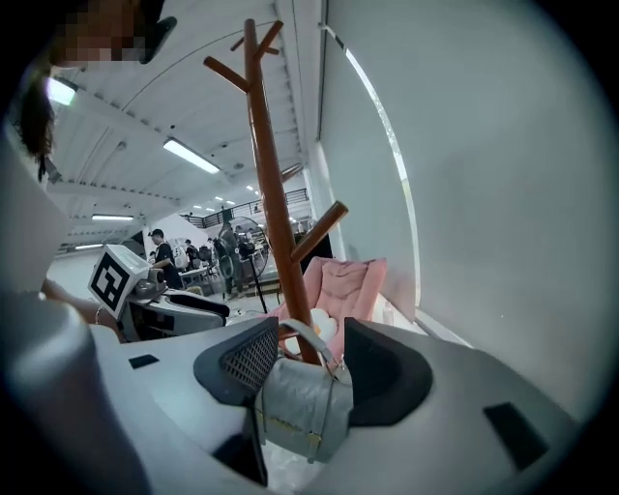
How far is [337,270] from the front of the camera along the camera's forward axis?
0.946 m

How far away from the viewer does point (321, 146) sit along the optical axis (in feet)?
7.033

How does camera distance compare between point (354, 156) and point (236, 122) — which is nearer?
point (354, 156)

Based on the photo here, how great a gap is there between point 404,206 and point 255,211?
4515 mm

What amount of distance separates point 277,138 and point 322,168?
42.27 inches

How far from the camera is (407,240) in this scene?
1.981 feet

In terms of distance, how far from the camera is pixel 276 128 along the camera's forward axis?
200.1cm

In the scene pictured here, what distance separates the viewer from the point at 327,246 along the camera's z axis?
1492 millimetres

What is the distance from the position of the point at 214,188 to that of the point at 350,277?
415.7 centimetres

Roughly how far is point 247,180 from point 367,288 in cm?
370.5

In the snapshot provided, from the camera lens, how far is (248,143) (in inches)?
86.22

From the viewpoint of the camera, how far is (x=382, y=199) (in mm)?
763

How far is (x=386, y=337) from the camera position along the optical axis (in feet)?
0.220

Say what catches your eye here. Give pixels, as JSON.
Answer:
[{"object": "backpack", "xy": [297, 407]}]

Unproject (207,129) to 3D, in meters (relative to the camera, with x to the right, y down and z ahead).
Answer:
(-1.489, -1.706, 1.508)

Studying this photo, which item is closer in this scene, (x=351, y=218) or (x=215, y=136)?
(x=351, y=218)

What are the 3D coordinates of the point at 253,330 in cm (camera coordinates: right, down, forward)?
(-3.6, 5.3, 8.2)

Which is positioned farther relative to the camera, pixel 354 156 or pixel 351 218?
pixel 351 218
